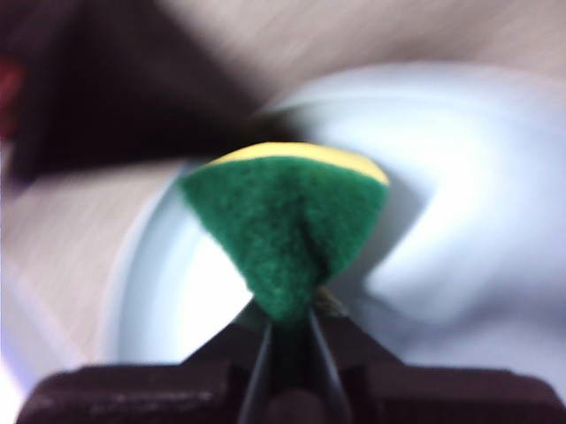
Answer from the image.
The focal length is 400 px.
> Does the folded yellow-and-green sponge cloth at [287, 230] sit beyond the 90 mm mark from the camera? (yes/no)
Yes.
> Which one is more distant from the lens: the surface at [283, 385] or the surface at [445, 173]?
The surface at [445, 173].
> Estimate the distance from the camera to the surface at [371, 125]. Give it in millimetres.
211 mm.
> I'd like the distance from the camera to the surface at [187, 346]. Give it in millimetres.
212 mm.
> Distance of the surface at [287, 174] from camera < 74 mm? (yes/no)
No.
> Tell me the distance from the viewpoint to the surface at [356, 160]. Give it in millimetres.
173 mm.
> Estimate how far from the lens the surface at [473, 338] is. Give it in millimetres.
182 mm.
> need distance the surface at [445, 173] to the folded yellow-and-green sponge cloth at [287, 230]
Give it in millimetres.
111 mm.
